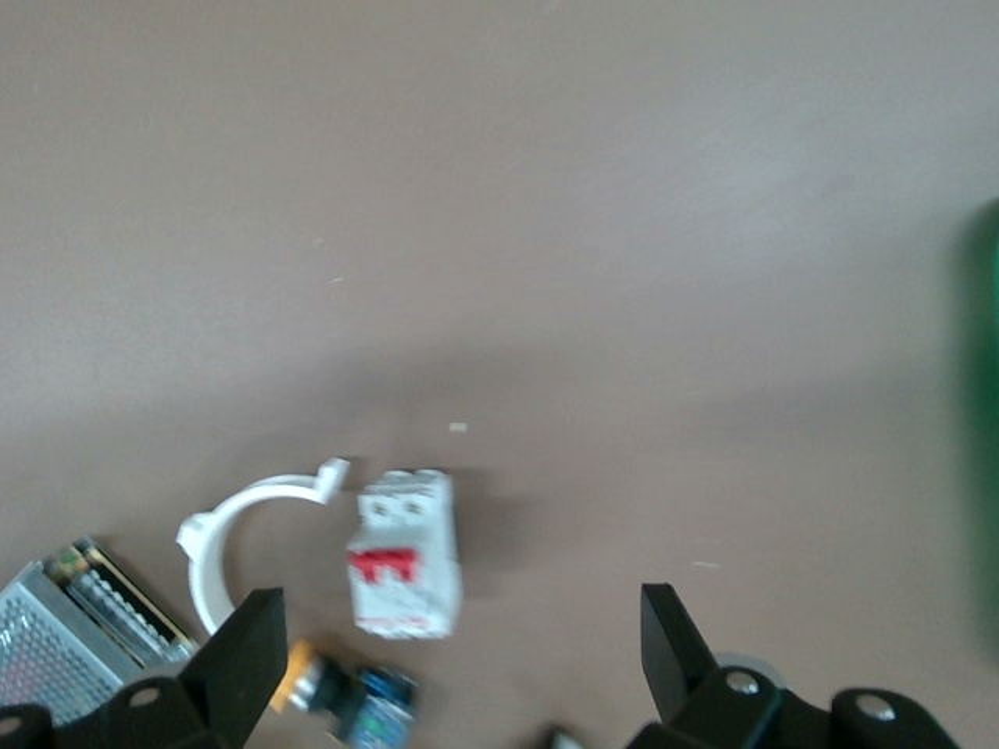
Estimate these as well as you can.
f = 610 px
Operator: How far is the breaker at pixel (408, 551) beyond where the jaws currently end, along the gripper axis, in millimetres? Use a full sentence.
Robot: Along the tool axis, the breaker at pixel (408, 551) sits beyond the tool tip by 116 mm.
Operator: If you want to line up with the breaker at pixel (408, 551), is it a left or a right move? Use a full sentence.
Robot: To bring the tool in line with the breaker at pixel (408, 551), nudge it left.
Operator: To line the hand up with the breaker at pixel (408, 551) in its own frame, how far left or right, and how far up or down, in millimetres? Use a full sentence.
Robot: Aligning the claw with the breaker at pixel (408, 551) in the gripper's frame takes 33 mm to the left and 36 mm down.
